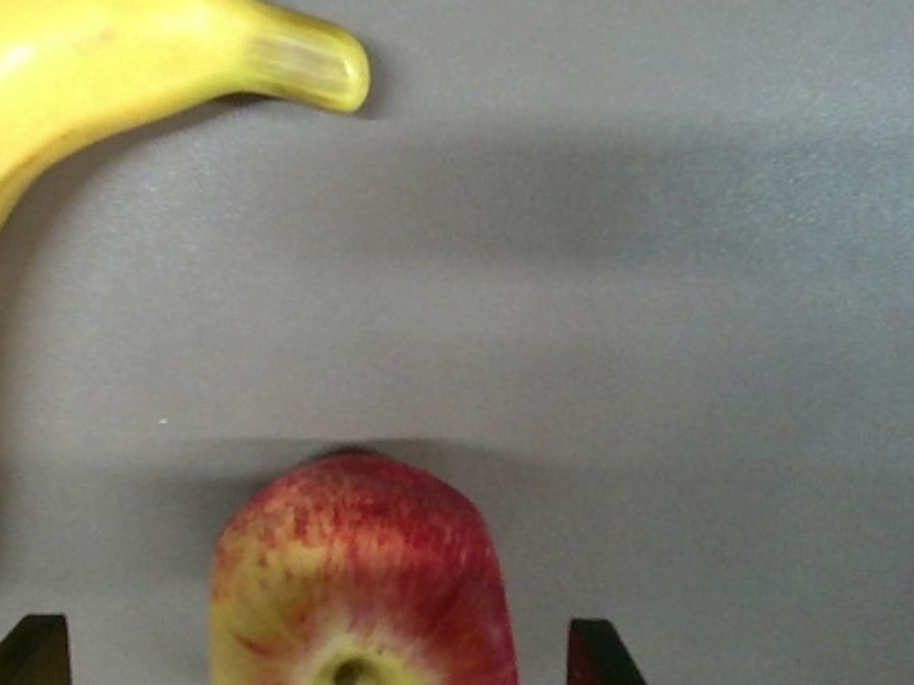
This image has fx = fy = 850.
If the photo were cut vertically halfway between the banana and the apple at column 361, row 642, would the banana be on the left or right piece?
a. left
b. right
a
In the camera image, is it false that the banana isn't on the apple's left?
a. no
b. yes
b
